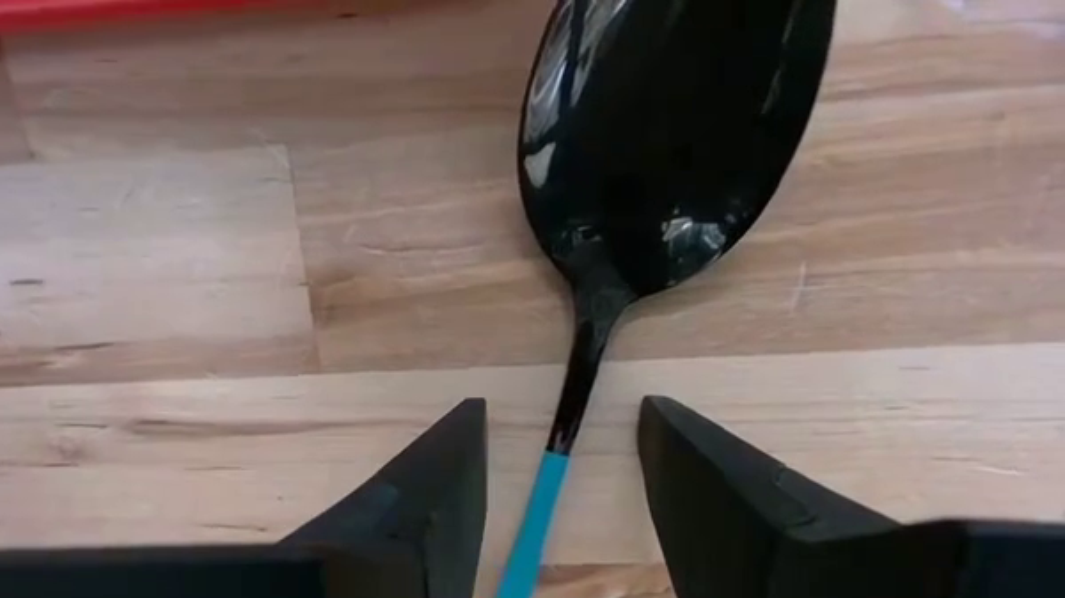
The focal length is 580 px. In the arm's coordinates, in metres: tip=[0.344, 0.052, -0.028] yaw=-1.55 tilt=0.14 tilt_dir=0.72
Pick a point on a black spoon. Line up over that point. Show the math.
Black spoon: pixel (668, 64)
Where the gripper would land: (561, 419)
Offset right in the picture ≈ 0.013 m
Offset up in the picture ≈ 0.060 m
Picture right, in the arm's axes = (cos(yaw), sin(yaw)) = (cos(-1.55), sin(-1.55)) = (0.021, -1.000)
Picture up, in the arm's axes = (-sin(yaw), cos(yaw)) = (1.000, 0.021)
Move = offset right · picture right + offset up · picture up = 0.013 · (0.021, -1.000) + 0.060 · (1.000, 0.021) = (0.060, -0.012) m
Goal = tip + move = (0.344, 0.052) + (0.060, -0.012) = (0.404, 0.040) m
Distance to move = √(0.060² + (-0.012)²) = 0.061 m
Lined up to begin with (within 0.02 m)? 0.061 ≥ 0.02, so no
